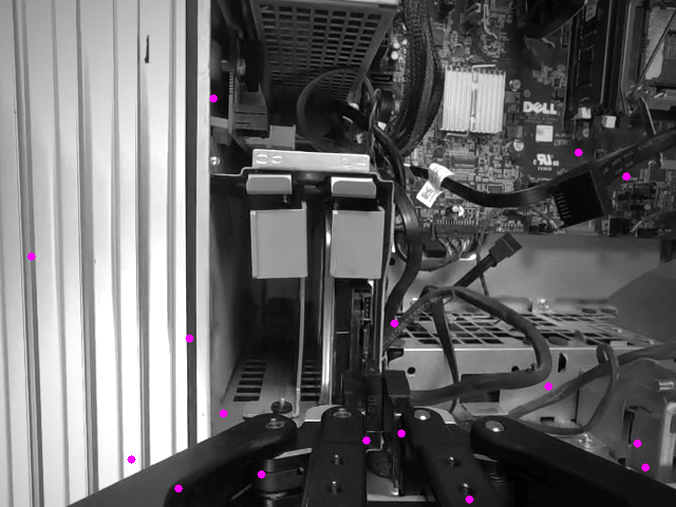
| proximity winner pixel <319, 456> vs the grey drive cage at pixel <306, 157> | pixel <319, 456> |
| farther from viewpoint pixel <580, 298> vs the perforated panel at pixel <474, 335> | pixel <580, 298> |
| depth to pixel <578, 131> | 30.2 cm |
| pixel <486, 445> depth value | 10.1 cm |
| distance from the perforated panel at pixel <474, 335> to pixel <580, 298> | 13.6 cm |
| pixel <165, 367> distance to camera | 31.6 cm |
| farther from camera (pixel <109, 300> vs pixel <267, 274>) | pixel <109, 300> |
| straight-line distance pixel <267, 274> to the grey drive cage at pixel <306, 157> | 4.6 cm |
